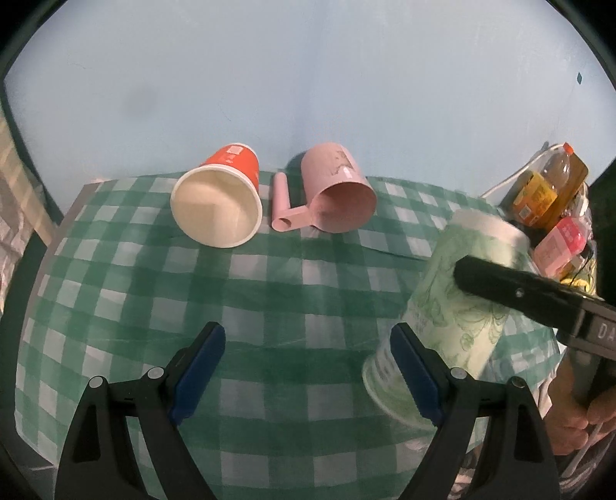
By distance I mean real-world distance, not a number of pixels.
direct distance pixel column 282, row 306–pixel column 389, row 329 ... 0.105 m
sensor-to-checked tablecloth seen at column 269, row 300 distance ... 0.207 m
line length the pink handled mug seen at column 339, row 192 to pixel column 277, row 365 ... 0.211 m
camera range to the orange paper cup ... 0.232 m
